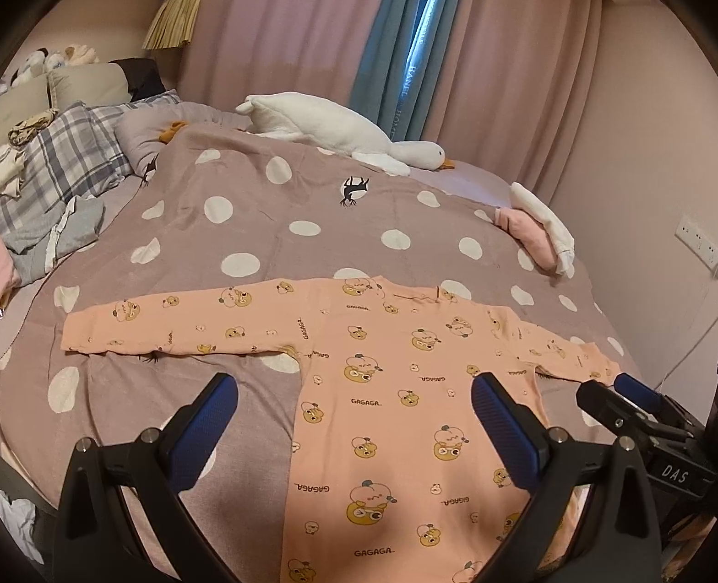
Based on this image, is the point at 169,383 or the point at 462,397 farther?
the point at 462,397

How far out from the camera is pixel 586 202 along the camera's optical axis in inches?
44.27

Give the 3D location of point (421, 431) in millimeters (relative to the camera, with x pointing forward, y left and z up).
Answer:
(280, -70, -155)

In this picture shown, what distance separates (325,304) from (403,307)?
126 mm

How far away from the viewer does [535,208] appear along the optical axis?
651 millimetres

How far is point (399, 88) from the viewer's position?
3.655 ft

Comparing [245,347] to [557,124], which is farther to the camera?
[557,124]

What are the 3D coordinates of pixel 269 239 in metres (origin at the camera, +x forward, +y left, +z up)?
(0.522, 0.174, 0.101)

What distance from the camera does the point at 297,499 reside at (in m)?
0.194

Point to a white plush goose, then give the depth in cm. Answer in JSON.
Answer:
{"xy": [335, 124], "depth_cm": 72.3}

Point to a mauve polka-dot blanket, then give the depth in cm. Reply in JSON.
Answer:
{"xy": [265, 216], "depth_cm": 57.4}

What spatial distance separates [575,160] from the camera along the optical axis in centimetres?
117.1

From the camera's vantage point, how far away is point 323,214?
0.628 metres

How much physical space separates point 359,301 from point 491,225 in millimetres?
517

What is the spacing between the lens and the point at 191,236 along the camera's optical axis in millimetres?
465

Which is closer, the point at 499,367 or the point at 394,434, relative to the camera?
the point at 394,434

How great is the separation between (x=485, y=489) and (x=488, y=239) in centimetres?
62.3

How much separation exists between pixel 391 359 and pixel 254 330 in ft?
0.596

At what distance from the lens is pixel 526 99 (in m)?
1.054
